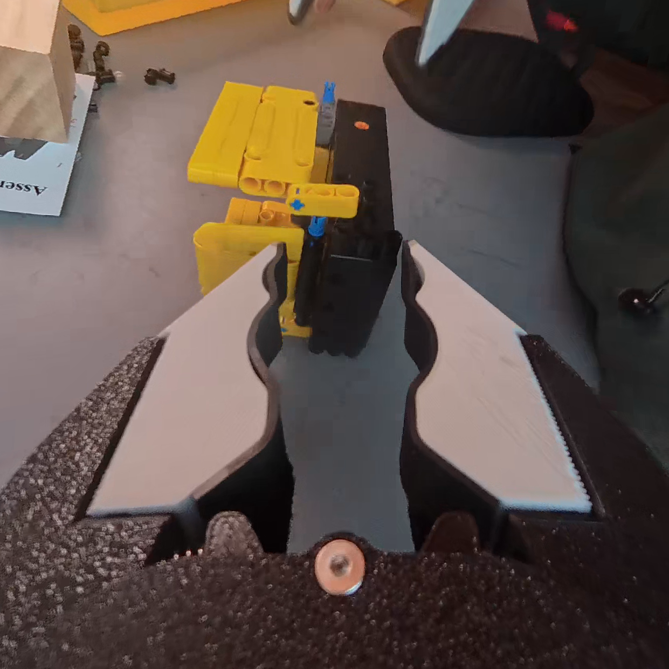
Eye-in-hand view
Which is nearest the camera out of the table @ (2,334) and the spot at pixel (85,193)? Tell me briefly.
Depth-wise, of the table @ (2,334) and the spot at pixel (85,193), the nearer is the table @ (2,334).
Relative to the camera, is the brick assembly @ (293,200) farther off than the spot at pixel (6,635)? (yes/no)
yes
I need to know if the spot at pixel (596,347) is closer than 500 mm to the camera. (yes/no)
yes
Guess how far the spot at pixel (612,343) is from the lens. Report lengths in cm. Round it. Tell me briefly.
From where the picture was taken, the spot at pixel (612,343) is about 22 cm away.
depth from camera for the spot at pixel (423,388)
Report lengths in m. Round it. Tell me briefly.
The camera sees the spot at pixel (423,388) at a depth of 0.08 m.
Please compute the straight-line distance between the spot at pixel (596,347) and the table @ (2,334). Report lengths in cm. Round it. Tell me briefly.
The spot at pixel (596,347) and the table @ (2,334) sit about 29 cm from each other.
